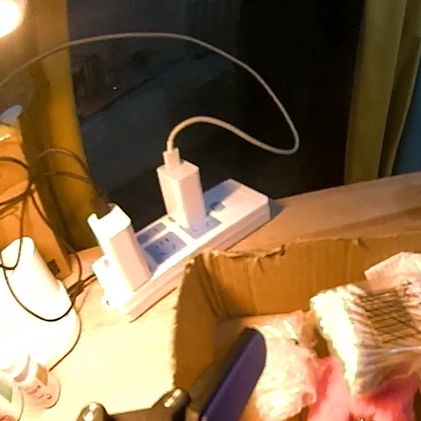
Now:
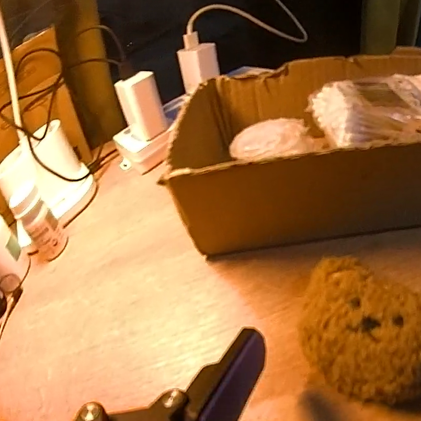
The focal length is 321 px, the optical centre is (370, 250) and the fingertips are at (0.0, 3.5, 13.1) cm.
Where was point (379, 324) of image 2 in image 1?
out of view
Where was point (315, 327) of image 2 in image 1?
out of view
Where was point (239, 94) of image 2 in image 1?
[230, 273]
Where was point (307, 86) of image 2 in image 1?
[305, 269]
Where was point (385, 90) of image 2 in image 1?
[394, 303]
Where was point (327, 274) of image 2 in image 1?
out of view
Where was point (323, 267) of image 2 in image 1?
out of view
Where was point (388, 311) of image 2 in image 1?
out of view
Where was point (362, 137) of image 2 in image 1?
[371, 379]
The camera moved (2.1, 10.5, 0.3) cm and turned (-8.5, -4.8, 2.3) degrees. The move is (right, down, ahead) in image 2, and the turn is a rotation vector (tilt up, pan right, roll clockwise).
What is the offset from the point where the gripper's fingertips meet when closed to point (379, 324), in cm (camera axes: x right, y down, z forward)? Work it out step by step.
Same point in image 1: out of view, so can't triangulate
Estimated depth ≈ 12.0 cm
Right of the camera = (x - centre x) * depth / focal length = (379 - 370) * 12.0 / 321 = 0.3 cm
Down from the camera = (y - centre y) * depth / focal length = (324 - 250) * 12.0 / 321 = 2.8 cm
Offset = (right, down, depth) - fingertips = (0.3, 2.8, 12.0) - (0.0, 3.5, 13.1) = (0.3, -0.7, -1.1) cm
Between the fingers? yes
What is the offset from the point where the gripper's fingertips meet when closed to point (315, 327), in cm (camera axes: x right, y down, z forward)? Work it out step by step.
Same point in image 1: out of view, so can't triangulate
Estimated depth ≈ 12.3 cm
Right of the camera = (x - centre x) * depth / focal length = (315 - 370) * 12.3 / 321 = -2.1 cm
Down from the camera = (y - centre y) * depth / focal length = (327 - 250) * 12.3 / 321 = 3.0 cm
Offset = (right, down, depth) - fingertips = (-2.1, 3.0, 12.3) - (0.0, 3.5, 13.1) = (-2.1, -0.5, -0.8) cm
Between the fingers? maybe
